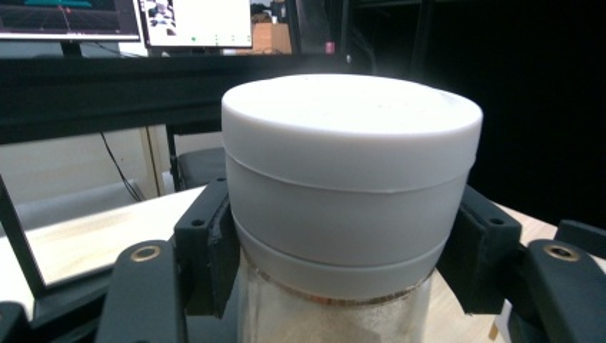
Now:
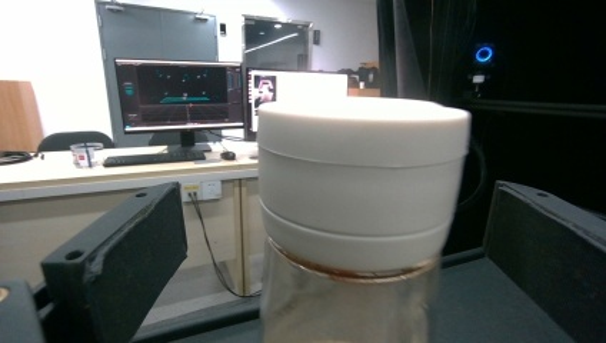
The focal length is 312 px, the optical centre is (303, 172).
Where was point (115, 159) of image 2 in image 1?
out of view
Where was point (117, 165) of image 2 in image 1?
out of view
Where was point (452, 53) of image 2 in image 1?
out of view
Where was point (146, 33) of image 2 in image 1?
out of view
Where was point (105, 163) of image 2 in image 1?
out of view
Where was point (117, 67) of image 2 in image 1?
out of view
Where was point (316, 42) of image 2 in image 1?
out of view
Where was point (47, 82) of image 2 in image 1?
out of view
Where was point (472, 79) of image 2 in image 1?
out of view
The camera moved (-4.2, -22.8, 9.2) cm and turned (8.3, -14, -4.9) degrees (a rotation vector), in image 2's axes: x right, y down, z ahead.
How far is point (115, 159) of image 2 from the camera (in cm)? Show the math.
Match in image 1: out of view, so can't triangulate
Depth by eye ~ 137.3 cm
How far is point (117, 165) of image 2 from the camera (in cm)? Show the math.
Match in image 1: out of view, so can't triangulate
Depth by eye ~ 132.9 cm
